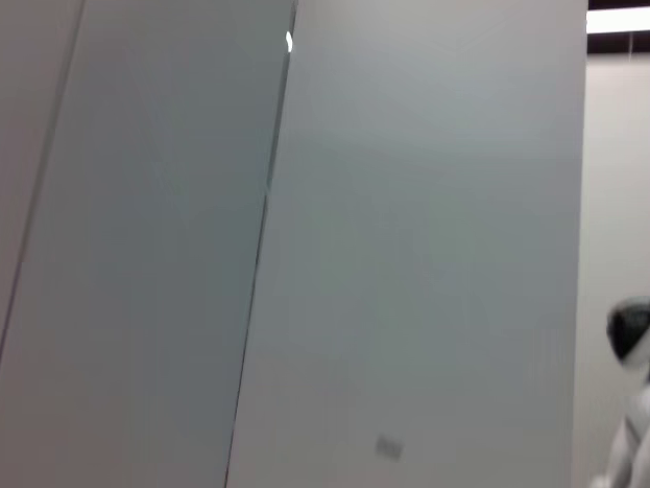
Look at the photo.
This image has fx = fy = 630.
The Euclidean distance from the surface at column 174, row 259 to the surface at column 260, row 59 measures 31.6cm.
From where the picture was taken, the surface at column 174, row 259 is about 64.7cm away.
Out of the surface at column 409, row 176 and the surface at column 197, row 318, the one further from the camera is the surface at column 409, row 176.
